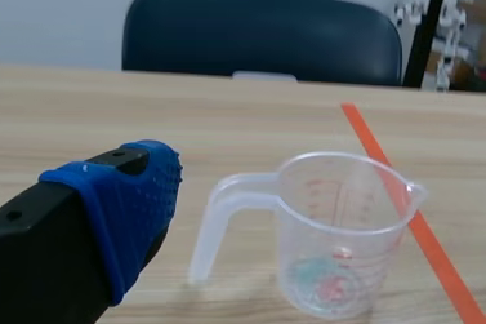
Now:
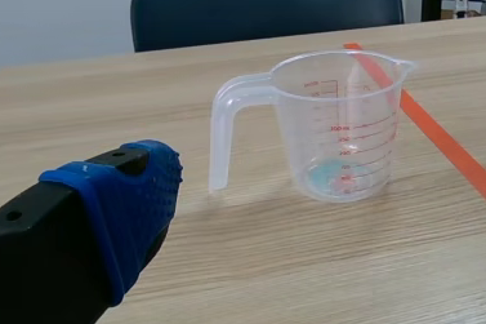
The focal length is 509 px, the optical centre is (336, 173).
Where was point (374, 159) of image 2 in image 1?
[368, 283]
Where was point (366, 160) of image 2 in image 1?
[360, 285]
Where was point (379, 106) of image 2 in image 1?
[386, 240]
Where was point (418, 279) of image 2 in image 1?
out of view
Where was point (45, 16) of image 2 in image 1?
out of view
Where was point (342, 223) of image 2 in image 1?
out of view
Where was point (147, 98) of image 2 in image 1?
[131, 137]
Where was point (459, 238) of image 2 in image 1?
out of view
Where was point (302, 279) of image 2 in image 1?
out of view
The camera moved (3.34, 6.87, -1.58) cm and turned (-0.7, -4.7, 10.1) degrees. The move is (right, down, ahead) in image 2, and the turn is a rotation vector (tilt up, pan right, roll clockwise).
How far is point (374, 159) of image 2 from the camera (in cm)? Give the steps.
Same point in image 1: (368, 283)
Lens distortion: small
Without the rotation = (368, 283) rotated by (0.7, 4.7, -10.1) degrees = (428, 267)
Parallax in y = 267 - 159 = 108 px
Pixels from centre = 267 - 173 = 94 px
Depth = (focal length * move down - pixels from centre * move ahead) / parallax = (509 * 6.87 - 94 * (-1.58)) / 108 = (3496.83 - (-148.52)) / 108 = 3645.35 / 108 = 33.8 cm
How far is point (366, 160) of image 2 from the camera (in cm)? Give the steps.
Same point in image 1: (360, 285)
Lens distortion: small
Without the rotation = (360, 285) rotated by (0.7, 4.7, -10.1) degrees = (421, 270)
Parallax in y = 270 - 160 = 110 px
Pixels from centre = 270 - 173 = 97 px
Depth = (focal length * move down - pixels from centre * move ahead) / parallax = (509 * 6.87 - 97 * (-1.58)) / 110 = (3496.83 - (-153.26)) / 110 = 3650.09 / 110 = 33.2 cm
